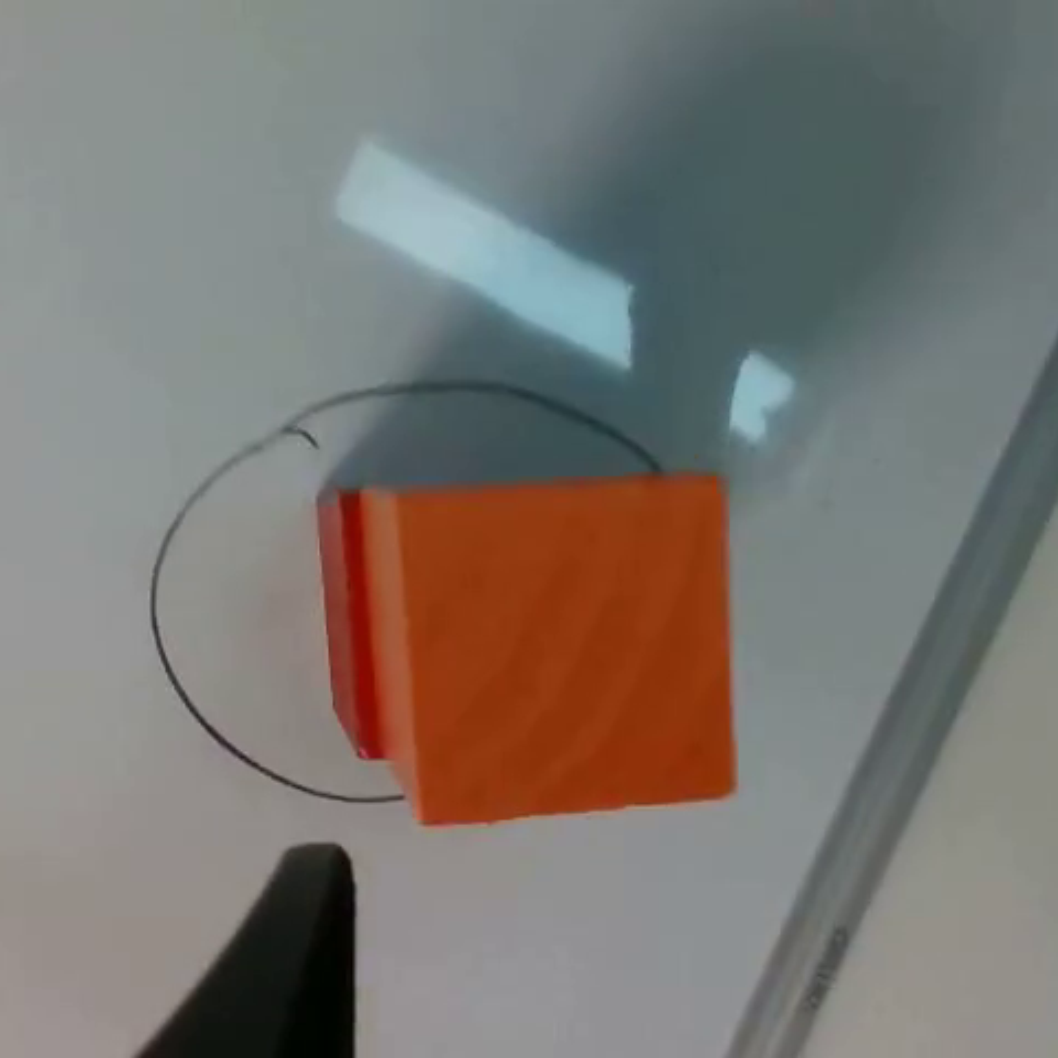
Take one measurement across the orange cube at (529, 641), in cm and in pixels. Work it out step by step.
True size: about 4.9 cm
Opposite edges: (521, 486), (539, 814)
Apparent size = sqrt((539 - 521)^2 + (814 - 486)^2) = 328 px
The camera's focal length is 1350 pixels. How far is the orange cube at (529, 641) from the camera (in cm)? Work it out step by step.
Distance = focal length * true size / apparent size = 1350 * 4.9 / 328 = 20.2 cm
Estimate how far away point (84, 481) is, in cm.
28.7
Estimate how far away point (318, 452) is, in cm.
29.2
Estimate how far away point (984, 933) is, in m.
0.328
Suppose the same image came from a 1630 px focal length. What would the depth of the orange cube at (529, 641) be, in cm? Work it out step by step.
Distance = focal length * true size / apparent size = 1630 * 4.9 / 328 = 24.4 cm
